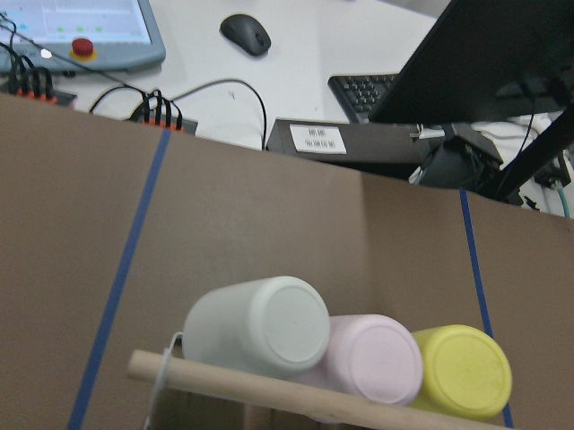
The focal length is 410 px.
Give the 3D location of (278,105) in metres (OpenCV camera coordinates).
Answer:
(-0.017, -0.189, 0.723)

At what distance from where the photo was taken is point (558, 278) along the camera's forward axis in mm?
542

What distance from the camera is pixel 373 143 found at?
634 millimetres

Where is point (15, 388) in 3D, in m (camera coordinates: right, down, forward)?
(-0.210, 0.135, 0.318)

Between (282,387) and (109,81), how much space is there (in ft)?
1.937

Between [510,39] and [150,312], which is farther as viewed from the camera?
[510,39]

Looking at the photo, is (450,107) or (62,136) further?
(450,107)

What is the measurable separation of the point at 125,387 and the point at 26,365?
0.258ft

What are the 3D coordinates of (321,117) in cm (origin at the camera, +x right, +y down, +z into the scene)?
(5.9, -17.1, 73.7)

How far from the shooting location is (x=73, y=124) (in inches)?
18.20

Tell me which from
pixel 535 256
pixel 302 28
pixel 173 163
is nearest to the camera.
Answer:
pixel 173 163

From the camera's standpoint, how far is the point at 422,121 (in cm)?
58.4

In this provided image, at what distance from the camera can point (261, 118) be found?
2.272 feet

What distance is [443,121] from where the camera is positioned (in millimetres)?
600

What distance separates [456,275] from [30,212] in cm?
46.5

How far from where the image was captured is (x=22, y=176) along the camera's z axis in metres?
0.413

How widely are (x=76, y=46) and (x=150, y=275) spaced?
401 mm

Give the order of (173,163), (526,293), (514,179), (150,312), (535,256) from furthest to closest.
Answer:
(514,179) → (535,256) → (526,293) → (173,163) → (150,312)

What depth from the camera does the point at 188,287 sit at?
39.9cm

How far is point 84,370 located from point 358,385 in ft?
0.765

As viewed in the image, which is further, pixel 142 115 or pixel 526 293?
pixel 142 115

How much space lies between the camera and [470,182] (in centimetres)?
68.9

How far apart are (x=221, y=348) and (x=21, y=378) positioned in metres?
0.191
